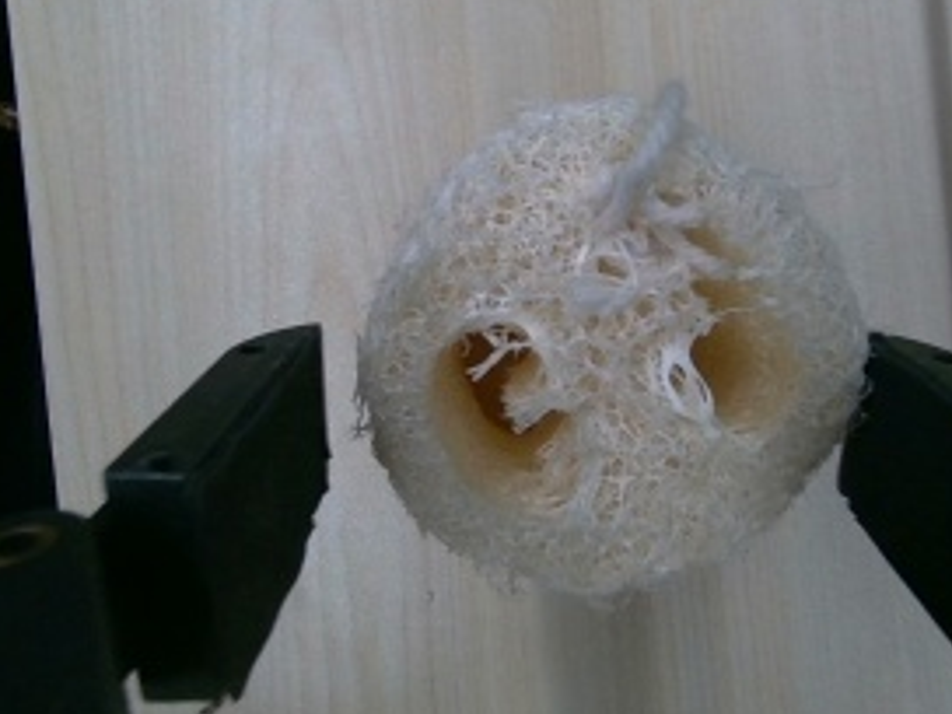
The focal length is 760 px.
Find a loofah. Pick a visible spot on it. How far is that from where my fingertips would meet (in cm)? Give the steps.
Where the fingertips would meet: at (569, 359), depth ≈ 11.2 cm
Loofah: at (610, 355), depth ≈ 7.5 cm
Ahead = object depth - fingertip depth = 7.5 - 11.2 = -3.7 cm
Right of the fingertips ≈ 0.1 cm
Down from the fingertips ≈ -0.3 cm
Distance = sqrt(ahead^2 + right^2 + down^2) = sqrt((-3.7)^2 + 0.1^2 + (-0.3)^2) = 3.7 cm
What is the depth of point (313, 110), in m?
0.174
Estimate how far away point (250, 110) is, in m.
0.175
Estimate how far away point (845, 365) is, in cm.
8.0
